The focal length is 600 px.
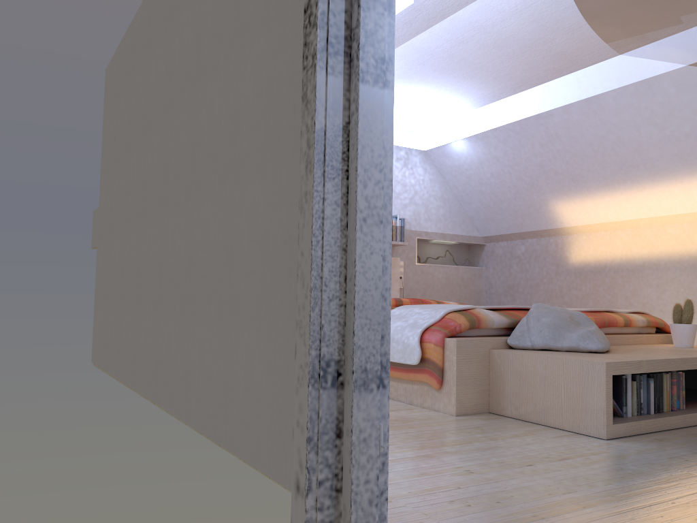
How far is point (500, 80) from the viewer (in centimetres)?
500

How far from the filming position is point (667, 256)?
5.19 m

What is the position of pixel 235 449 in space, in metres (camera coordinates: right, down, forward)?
(-0.39, 0.64, 2.07)

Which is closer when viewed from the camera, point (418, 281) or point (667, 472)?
point (667, 472)

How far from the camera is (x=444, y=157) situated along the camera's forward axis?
6.54 metres

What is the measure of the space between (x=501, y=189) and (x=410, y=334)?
12.0 ft

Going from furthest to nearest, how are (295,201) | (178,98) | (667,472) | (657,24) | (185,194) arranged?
(657,24) → (178,98) → (185,194) → (667,472) → (295,201)

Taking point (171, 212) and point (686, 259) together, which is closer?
point (171, 212)

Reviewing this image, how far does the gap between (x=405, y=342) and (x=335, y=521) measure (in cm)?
181

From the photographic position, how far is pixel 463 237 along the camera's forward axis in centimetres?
691

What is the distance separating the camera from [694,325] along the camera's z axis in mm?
3359

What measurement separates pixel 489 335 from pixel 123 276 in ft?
7.63

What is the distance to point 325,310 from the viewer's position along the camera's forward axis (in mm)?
1292

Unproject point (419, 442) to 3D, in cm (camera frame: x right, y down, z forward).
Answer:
(27, 68, 226)

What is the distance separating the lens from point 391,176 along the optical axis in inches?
54.1

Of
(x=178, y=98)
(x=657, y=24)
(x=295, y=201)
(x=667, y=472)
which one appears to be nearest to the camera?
(x=295, y=201)

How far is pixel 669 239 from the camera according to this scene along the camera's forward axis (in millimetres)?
5181

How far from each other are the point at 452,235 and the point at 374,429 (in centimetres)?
567

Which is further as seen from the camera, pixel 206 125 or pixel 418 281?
pixel 418 281

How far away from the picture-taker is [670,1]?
367cm

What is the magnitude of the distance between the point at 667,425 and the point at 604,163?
10.3 ft

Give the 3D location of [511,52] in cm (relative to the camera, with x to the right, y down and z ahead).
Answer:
(120, -154, 446)

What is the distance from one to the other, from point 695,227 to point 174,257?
428 cm
